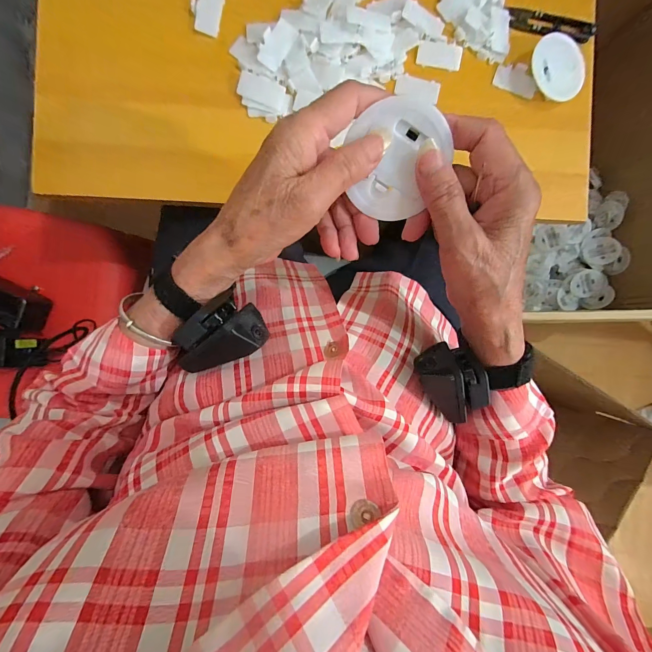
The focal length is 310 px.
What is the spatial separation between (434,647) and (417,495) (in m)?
0.06

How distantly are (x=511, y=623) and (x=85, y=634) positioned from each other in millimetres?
163

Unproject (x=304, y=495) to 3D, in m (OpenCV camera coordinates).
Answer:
(-0.010, 0.081, 0.150)

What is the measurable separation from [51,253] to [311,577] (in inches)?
24.76

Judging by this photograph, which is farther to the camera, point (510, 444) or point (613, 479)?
point (613, 479)

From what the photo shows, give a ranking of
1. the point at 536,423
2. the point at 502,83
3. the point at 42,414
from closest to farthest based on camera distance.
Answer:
the point at 42,414 → the point at 536,423 → the point at 502,83

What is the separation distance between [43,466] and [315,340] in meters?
0.18

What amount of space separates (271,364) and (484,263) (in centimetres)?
15.7

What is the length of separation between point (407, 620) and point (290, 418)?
106mm

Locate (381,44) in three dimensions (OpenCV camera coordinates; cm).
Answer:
(5.8, -29.1, 32.5)

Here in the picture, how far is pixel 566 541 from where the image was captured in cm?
23.2

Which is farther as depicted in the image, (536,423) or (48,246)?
(48,246)

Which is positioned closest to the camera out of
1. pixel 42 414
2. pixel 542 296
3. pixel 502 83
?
pixel 42 414

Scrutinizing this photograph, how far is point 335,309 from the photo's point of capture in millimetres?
260

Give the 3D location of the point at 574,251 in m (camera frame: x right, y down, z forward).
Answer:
(0.606, -0.183, 0.767)

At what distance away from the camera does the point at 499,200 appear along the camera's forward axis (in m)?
0.18

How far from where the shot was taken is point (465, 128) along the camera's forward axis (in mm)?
180

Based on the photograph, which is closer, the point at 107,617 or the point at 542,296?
the point at 107,617

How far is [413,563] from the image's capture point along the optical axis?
0.14 metres

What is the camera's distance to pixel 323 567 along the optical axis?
0.398 feet

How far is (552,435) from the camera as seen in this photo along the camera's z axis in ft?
0.81

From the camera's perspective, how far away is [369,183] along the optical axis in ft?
0.66

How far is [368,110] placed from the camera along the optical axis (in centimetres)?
18.2
